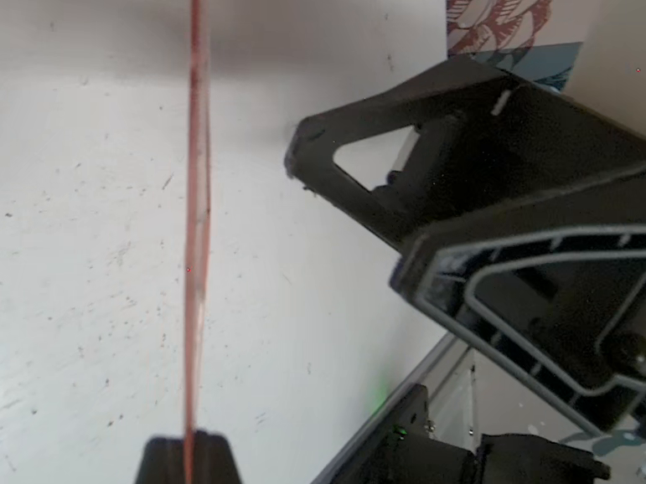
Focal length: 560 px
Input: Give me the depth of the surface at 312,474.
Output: 16.7 inches
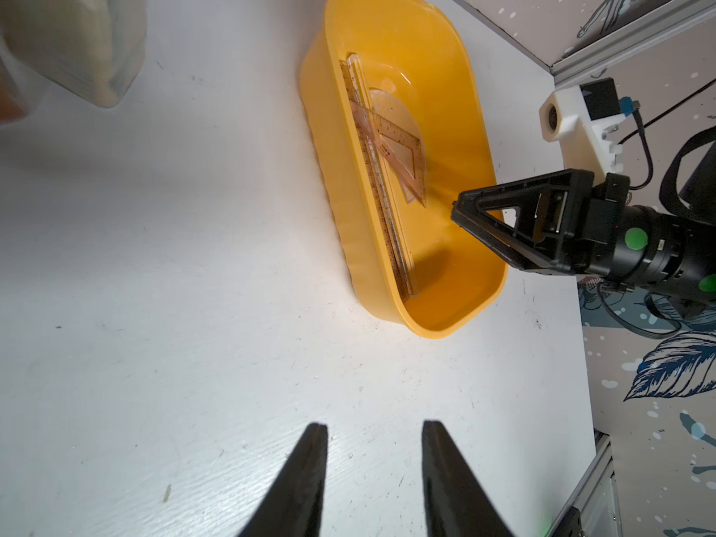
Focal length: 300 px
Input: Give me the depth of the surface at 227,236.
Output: 8.1 inches
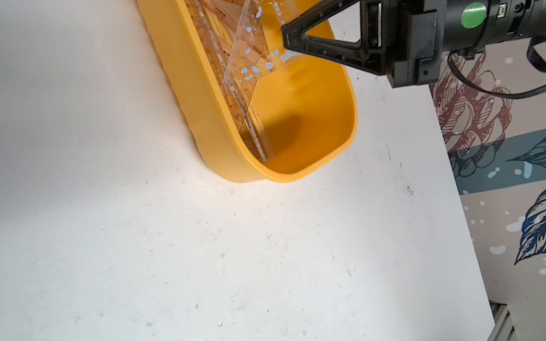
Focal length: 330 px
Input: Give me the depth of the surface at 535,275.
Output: 25.4 inches
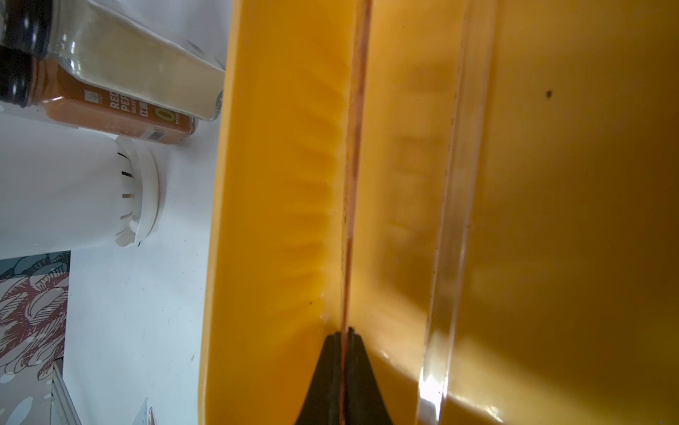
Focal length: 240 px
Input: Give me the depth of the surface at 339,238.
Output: 5.0 inches
